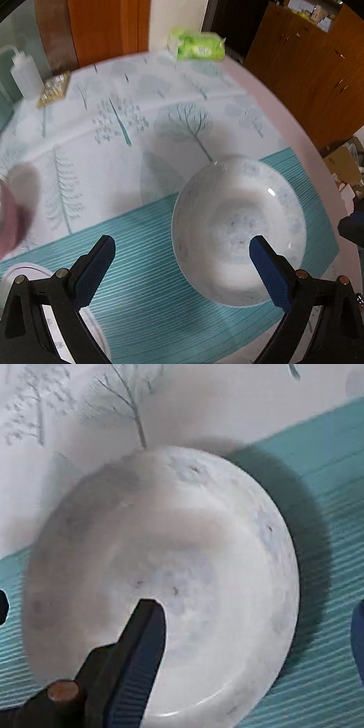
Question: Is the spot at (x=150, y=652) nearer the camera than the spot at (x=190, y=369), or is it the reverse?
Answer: The nearer one is the spot at (x=150, y=652).

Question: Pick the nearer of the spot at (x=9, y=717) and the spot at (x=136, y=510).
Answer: The spot at (x=9, y=717) is closest.

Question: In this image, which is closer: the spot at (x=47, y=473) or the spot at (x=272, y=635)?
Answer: The spot at (x=272, y=635) is closer.

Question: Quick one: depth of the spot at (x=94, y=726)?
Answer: It's about 0.08 m away.

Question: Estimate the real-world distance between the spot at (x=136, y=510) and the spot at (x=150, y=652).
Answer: Just about 0.18 m.

